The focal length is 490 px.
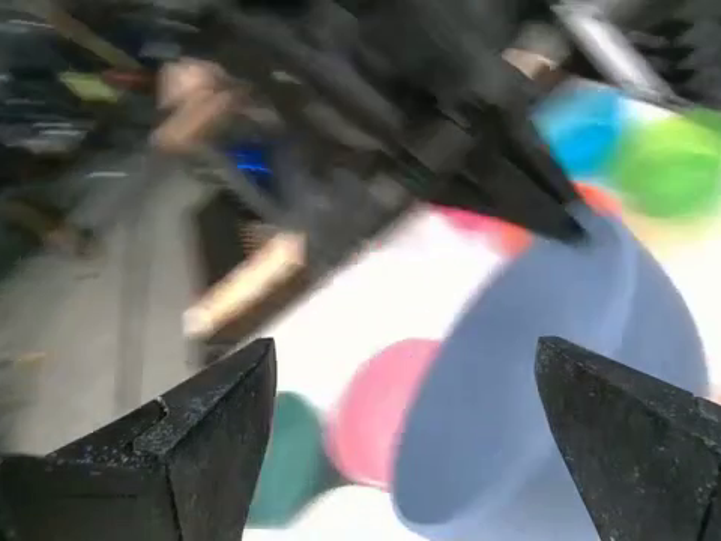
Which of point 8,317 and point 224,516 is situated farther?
point 8,317

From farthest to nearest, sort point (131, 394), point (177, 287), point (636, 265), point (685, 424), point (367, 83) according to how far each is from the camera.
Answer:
point (177, 287), point (131, 394), point (367, 83), point (636, 265), point (685, 424)

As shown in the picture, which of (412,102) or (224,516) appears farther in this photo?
(412,102)

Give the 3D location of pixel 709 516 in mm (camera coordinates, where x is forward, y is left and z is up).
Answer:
(60, -44, -31)

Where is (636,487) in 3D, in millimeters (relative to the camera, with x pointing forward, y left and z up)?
(73, -42, -33)

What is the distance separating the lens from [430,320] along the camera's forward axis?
0.602 m

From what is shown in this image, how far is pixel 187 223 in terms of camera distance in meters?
3.427

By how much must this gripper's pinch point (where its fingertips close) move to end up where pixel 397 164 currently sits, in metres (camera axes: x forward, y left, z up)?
(0.095, -0.005, 0.065)

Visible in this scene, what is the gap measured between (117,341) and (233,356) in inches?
126.33

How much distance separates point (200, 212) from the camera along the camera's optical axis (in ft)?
11.107

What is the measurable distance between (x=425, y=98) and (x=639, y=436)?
6.39 inches

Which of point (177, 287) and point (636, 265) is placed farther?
point (177, 287)

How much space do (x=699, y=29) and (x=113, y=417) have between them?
267.9cm

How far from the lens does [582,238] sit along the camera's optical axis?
0.712 feet

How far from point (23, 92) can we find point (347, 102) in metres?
4.240

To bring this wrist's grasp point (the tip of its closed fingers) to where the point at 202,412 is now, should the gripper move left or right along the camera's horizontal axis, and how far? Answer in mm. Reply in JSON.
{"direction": "left", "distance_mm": 33}

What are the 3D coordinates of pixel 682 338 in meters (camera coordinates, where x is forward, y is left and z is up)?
(0.167, -0.112, -0.024)

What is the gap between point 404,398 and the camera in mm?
518

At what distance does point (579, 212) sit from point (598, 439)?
153mm

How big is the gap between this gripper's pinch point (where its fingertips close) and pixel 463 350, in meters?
0.154

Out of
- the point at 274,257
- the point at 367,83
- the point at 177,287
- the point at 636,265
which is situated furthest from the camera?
the point at 177,287

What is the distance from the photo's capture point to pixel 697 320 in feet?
1.376

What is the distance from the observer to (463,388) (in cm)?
24.3

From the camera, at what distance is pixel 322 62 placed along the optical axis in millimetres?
198

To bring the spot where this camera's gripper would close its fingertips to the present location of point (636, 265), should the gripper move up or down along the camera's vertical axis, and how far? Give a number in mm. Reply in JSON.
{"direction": "up", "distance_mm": 22}

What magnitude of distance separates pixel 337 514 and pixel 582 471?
1.332ft

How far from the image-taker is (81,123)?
3.757 meters
